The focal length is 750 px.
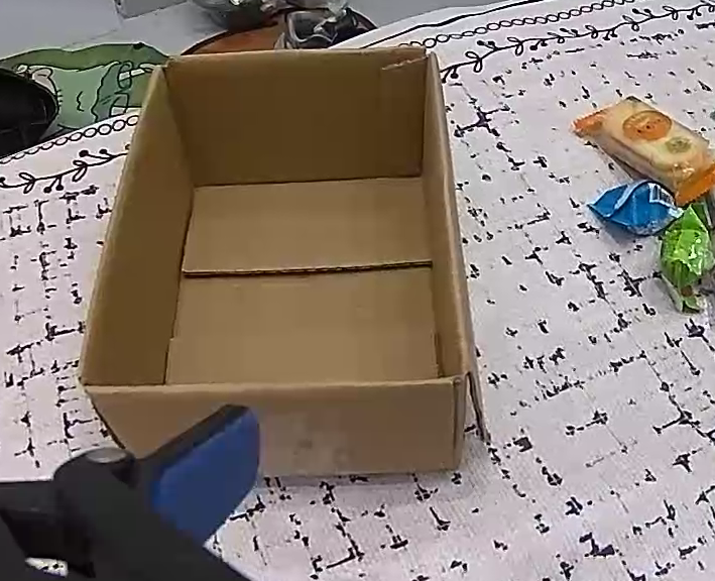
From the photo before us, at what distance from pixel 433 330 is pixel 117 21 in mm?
1219

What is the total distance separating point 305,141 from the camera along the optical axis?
430 millimetres

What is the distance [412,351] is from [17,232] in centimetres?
26.0

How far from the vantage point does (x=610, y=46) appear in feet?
1.706

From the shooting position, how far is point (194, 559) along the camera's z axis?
76 mm

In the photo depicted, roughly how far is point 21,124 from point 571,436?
979 mm

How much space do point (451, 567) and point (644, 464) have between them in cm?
10.5

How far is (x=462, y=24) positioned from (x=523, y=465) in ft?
1.146

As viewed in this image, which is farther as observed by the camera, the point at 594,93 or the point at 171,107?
the point at 594,93

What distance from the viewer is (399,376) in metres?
0.375

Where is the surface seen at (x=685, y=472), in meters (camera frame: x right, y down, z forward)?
(0.153, 0.090, 0.327)

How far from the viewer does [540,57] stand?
513 millimetres

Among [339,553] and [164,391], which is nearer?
[164,391]

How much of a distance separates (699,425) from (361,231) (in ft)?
0.703

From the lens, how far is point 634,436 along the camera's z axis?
0.350 m

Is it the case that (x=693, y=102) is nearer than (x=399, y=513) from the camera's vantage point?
No

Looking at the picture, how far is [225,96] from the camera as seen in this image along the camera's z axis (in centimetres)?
40.5

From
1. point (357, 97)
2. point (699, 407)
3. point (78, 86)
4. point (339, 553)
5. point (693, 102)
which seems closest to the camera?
point (339, 553)

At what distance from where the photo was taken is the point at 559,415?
362mm

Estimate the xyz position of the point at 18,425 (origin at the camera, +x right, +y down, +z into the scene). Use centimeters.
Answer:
(-18.1, 7.2, 36.3)

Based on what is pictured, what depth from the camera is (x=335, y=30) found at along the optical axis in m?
1.110

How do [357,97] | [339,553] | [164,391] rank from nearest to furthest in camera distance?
1. [164,391]
2. [339,553]
3. [357,97]

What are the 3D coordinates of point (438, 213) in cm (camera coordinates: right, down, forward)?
(3.8, -3.6, 35.1)
